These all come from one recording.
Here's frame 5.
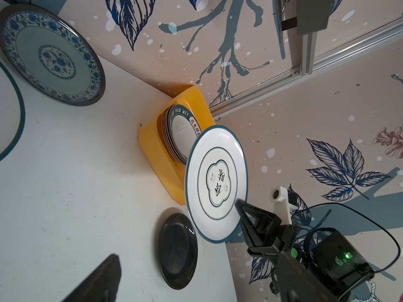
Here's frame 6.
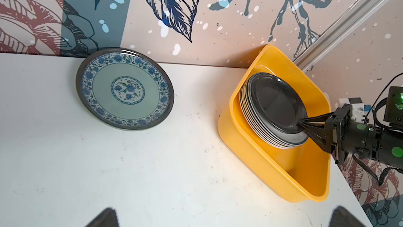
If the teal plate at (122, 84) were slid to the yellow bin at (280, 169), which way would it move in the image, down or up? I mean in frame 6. Down.
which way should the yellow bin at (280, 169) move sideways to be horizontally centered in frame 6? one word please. Left.
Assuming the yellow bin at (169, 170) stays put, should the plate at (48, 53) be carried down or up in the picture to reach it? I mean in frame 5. Down.
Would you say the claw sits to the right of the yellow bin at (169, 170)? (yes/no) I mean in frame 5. Yes.
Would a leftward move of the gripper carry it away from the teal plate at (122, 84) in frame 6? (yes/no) No.
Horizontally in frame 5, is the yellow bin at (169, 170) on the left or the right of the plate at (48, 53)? Right.
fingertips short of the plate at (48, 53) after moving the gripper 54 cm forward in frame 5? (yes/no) No.
